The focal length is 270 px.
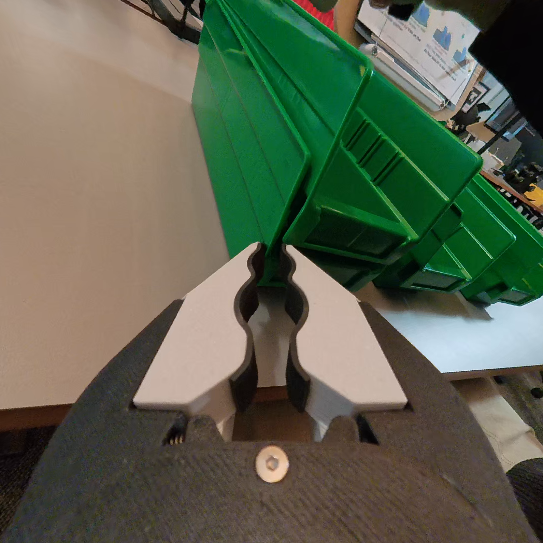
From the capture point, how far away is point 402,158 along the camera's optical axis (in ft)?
0.631

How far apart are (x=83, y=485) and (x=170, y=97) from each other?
0.364 metres

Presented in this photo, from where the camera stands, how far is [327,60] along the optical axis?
120 mm

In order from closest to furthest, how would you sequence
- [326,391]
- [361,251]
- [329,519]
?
[329,519] → [326,391] → [361,251]

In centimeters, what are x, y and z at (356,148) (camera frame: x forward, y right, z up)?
(23.0, 7.1, 10.2)

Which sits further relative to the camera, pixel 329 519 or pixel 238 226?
pixel 238 226

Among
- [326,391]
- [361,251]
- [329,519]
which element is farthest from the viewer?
[361,251]

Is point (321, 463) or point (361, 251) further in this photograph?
point (361, 251)

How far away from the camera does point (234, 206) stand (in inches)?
7.65

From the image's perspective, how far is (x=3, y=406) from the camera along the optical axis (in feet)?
0.335

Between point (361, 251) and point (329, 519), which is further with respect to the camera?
point (361, 251)

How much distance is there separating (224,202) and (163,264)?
0.225 feet

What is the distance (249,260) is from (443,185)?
0.457 feet

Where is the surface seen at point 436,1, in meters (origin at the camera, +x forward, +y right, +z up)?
(0.257, 0.154, 0.250)

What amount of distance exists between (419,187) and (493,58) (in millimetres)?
199

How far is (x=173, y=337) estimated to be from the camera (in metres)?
0.082

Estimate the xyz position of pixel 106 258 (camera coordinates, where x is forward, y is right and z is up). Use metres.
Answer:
(0.159, -0.094, 0.008)

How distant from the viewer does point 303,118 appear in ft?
0.430

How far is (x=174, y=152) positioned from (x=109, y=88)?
0.299 ft

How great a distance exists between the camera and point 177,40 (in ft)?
1.465

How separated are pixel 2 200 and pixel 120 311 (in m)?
0.088

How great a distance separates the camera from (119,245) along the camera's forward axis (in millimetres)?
168

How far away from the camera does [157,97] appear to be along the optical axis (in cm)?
30.1
